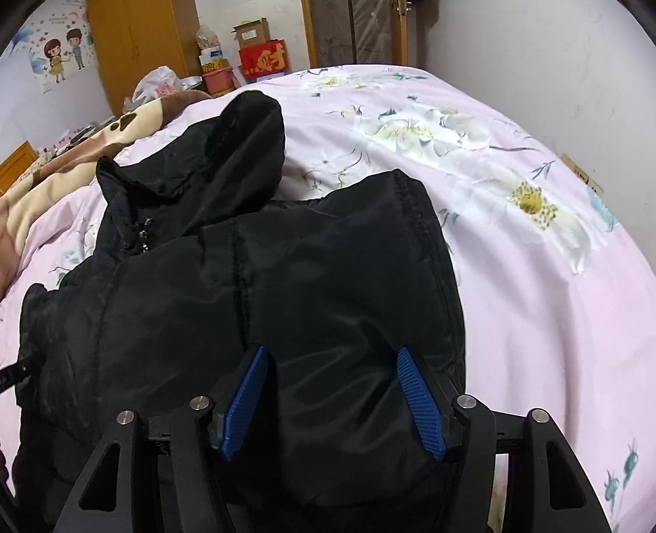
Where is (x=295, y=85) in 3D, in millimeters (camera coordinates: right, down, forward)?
(-105, -584, 718)

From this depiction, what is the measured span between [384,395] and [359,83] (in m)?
0.752

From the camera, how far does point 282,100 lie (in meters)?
0.594

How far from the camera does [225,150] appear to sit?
225mm

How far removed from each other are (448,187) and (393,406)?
0.671 ft

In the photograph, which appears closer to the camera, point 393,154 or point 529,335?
point 529,335

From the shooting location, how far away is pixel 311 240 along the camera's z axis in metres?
0.142

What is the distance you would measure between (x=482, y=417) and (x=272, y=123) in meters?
0.262

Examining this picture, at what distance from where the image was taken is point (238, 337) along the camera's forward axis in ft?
0.405

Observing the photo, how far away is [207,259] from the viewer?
0.145 m

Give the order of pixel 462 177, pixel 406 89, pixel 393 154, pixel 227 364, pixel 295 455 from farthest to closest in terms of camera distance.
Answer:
pixel 406 89 > pixel 393 154 > pixel 462 177 > pixel 227 364 > pixel 295 455

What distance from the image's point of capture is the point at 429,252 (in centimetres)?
13.5

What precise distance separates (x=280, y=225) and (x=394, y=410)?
11.5 centimetres

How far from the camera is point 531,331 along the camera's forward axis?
0.475ft

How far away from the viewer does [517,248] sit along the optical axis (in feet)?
0.568

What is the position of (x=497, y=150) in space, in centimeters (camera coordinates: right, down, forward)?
(19.7, -14.0, 24.9)

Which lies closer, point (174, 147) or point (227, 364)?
point (227, 364)

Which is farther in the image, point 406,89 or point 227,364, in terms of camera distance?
point 406,89

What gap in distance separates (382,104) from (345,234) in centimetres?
41.7

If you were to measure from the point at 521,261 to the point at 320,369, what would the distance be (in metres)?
0.170

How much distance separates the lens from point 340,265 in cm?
13.3

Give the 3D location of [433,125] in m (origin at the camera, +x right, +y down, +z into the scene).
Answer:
(0.147, -0.200, 0.319)

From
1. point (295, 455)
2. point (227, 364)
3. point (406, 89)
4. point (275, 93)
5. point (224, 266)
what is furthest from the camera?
point (275, 93)
